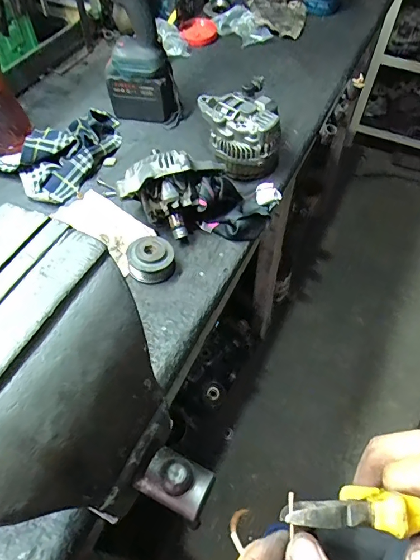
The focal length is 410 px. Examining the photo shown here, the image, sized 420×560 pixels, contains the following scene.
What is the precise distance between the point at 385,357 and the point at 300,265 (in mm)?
493

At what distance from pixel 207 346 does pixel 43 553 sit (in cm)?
81.9

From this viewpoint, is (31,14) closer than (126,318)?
No

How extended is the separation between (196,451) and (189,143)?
89.0 cm

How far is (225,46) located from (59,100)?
0.43 meters

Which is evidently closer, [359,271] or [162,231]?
[162,231]

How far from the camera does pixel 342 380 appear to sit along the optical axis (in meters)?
1.36

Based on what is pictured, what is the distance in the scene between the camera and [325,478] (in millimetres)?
1190

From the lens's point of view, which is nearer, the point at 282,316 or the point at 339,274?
the point at 282,316

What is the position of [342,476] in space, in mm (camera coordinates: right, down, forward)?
(388, 574, 1193)

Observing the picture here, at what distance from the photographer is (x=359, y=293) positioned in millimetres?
1645

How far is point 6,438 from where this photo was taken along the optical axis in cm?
23.4

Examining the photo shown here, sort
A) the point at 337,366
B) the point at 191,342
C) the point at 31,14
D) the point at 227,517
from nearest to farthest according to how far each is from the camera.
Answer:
the point at 191,342 → the point at 31,14 → the point at 227,517 → the point at 337,366

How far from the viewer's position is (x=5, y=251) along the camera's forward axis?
28.6 centimetres

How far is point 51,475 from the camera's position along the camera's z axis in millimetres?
247

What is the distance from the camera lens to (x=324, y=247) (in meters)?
1.77

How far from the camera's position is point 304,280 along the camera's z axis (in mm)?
1631

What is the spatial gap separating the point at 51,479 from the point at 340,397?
48.16 inches

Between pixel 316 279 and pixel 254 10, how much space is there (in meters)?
0.98

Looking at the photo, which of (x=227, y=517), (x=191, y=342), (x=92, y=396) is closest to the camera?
(x=92, y=396)

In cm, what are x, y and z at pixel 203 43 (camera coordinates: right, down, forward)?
(-1.6, -58.7, 101.3)

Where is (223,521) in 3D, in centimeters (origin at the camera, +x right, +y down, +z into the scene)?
(3.7, 65.1, 110.3)

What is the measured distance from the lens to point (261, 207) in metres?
0.67
